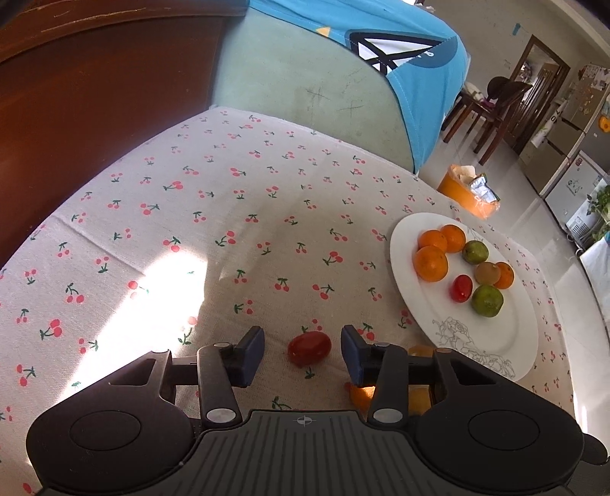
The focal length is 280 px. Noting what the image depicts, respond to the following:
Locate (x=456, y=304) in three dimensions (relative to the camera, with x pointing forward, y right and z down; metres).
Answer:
(0.238, 0.141, 0.038)

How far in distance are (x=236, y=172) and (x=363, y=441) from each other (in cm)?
26.4

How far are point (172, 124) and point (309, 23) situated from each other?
0.21 m

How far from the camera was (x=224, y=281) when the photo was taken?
0.615ft

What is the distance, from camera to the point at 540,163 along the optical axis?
2.26 meters

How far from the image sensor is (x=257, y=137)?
0.33 metres

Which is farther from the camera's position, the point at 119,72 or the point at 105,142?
the point at 105,142

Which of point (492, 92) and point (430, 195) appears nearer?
point (430, 195)

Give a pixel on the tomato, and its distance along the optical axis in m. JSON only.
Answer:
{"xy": [309, 347], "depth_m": 0.162}

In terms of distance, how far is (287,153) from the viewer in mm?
320

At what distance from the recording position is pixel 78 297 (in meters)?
0.14

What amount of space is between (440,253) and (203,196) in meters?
0.21

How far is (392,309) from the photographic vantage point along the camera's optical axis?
21.8 centimetres

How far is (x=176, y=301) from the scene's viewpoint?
0.546ft

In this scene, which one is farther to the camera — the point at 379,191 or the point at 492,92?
the point at 492,92

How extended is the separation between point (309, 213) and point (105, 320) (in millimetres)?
191

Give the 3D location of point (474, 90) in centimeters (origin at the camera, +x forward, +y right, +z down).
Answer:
(157.6, 127.1, -131.6)

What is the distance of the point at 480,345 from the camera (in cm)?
21.5
